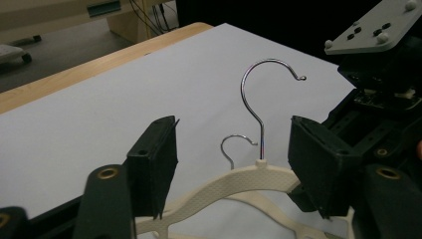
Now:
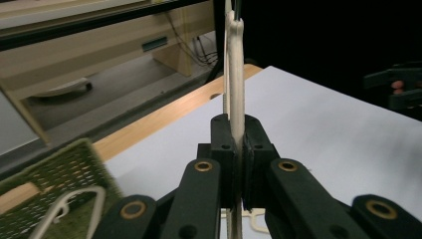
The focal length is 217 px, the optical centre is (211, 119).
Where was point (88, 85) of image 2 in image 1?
[25, 56]
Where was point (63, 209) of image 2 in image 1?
out of view
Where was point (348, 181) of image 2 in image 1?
hidden
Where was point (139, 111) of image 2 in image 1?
hidden
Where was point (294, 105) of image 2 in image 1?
[246, 64]
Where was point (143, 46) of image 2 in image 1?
[90, 10]
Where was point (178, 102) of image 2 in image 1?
[98, 60]
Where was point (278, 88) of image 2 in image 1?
[230, 46]
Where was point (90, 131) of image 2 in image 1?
hidden
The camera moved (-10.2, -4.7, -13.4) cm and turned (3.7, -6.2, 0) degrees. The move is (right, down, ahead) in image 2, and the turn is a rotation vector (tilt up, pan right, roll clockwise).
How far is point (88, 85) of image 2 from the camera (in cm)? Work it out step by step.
Match in image 1: (25, 56)
Lens distortion: small
With the camera's turn undone = (25, 56) rotated by (-3.7, 6.2, 0) degrees = (65, 75)
Shift in x = 65 - 88 = -23 px
Pixels from centre = 65 - 211 = -146 px
Depth = (focal length × move right - pixels from centre × move ahead) / shift = (217 × (-10.2) - (-146) × (-13.4)) / (-23) = (-2213.4 - 1956.4) / (-23) = -4169.8 / (-23) = 181.3 cm
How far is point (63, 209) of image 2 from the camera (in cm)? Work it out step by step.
Match in image 1: out of view, so can't triangulate
Depth ≈ 36.0 cm
